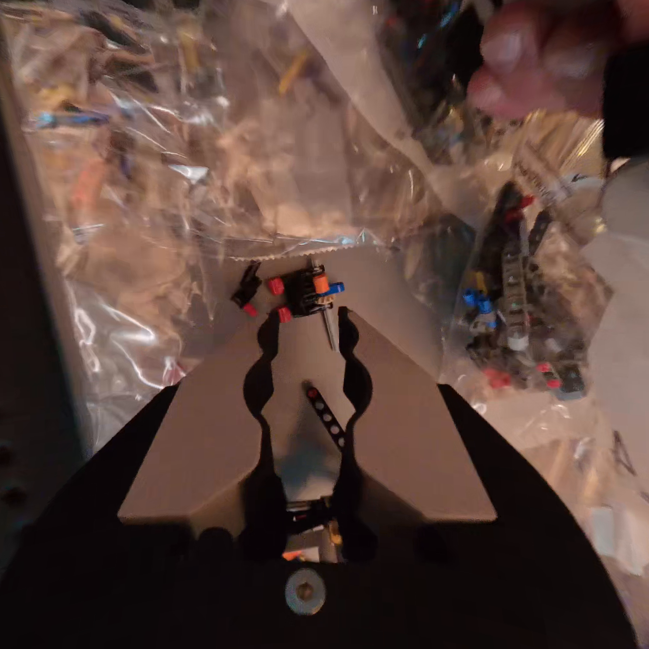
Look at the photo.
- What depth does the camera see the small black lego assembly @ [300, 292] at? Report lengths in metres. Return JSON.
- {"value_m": 0.192}
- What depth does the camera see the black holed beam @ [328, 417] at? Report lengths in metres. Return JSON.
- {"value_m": 0.211}
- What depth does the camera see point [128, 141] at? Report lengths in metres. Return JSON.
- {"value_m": 0.159}
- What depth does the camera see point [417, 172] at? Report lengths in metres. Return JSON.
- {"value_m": 0.199}
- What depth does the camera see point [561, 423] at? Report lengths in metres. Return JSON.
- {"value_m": 0.239}
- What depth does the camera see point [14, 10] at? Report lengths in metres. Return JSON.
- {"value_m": 0.114}
